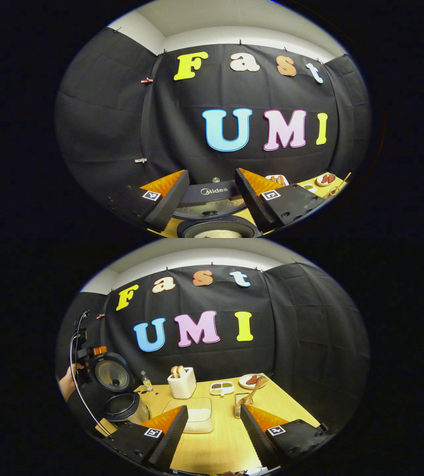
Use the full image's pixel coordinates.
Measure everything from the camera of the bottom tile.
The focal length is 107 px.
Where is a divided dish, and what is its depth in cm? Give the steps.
Position in the image: (222, 388)
Edge pixels: (209, 390), (233, 387)
Size in the image = √((233 − 209)² + (390 − 387)²) = 24 px
Real size ≈ 16.0 cm
Depth = focal length × real size / size in the image = 107 × 16.0 / 24 = 71.3 cm
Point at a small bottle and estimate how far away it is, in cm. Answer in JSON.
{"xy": [146, 382], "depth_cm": 69.6}
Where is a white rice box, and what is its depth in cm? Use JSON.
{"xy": [198, 417], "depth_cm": 41.8}
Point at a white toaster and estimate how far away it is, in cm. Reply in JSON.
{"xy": [181, 385], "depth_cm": 58.7}
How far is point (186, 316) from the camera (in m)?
0.805
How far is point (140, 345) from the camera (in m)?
0.793
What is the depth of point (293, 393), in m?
0.804
